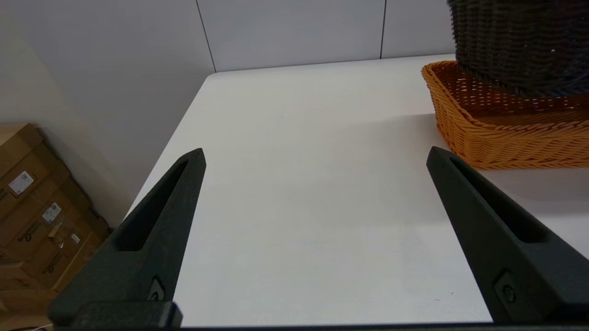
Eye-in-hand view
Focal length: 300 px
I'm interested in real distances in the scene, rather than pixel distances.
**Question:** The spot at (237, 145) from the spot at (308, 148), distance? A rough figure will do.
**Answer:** 0.12 m

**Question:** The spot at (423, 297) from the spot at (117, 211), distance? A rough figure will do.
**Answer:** 1.05 m

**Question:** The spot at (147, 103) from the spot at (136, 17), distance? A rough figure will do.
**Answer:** 0.20 m

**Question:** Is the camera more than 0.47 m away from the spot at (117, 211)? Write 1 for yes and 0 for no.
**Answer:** 1

